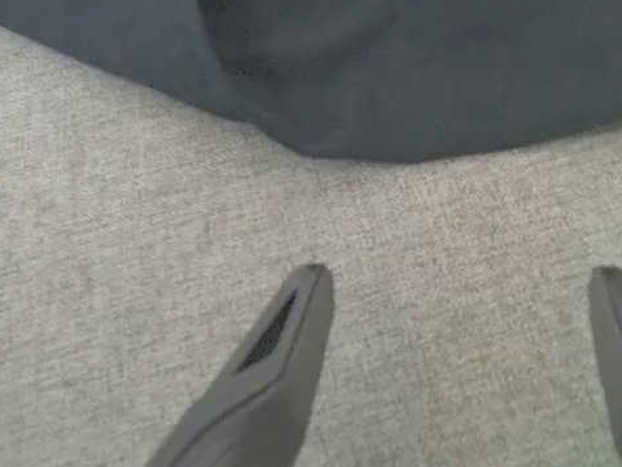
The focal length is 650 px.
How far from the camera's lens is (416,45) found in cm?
13.6

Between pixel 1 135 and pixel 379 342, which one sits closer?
pixel 379 342

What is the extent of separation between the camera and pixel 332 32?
14.1 cm

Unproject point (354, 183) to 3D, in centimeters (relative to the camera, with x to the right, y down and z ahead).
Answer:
(0.9, -1.0, 13.3)

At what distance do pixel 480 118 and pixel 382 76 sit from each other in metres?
0.024

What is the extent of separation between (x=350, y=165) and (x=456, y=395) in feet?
0.172

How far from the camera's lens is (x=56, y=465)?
0.402 ft

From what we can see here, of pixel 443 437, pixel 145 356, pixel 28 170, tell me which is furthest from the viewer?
pixel 28 170

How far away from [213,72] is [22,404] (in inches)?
2.80

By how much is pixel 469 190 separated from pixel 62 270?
82 mm

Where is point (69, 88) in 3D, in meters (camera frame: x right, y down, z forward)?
(-0.056, -0.035, 0.167)

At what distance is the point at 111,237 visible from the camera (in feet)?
0.465

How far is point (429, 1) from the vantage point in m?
0.135

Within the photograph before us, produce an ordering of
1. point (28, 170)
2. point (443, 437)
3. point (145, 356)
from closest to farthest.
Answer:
point (443, 437)
point (145, 356)
point (28, 170)

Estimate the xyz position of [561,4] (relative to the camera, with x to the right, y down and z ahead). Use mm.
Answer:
(52, -48, 126)

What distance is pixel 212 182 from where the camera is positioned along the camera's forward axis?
0.466ft

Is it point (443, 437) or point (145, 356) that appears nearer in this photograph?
point (443, 437)

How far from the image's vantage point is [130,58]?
0.506ft

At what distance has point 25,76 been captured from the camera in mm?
173

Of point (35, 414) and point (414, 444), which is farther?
point (35, 414)

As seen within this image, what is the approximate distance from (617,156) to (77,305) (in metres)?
0.109

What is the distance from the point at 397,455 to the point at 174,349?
0.150 ft

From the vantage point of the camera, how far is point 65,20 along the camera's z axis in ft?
0.553
